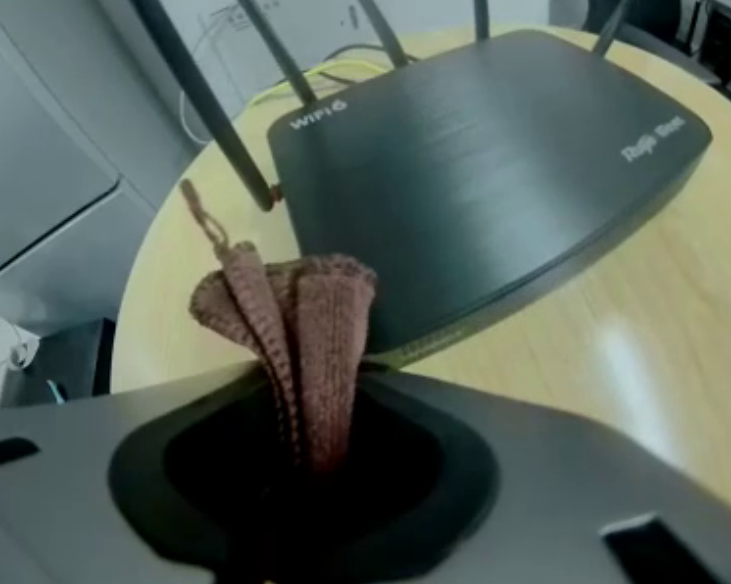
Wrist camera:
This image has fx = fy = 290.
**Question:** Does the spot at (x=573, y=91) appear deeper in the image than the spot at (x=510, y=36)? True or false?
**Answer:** False

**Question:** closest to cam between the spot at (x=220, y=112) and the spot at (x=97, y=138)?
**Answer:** The spot at (x=220, y=112), by the look of it.

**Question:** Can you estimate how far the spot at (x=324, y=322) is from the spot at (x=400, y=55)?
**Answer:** Best guess: 21.1 centimetres.

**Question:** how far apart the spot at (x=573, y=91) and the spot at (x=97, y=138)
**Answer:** Straight line: 55.7 centimetres.

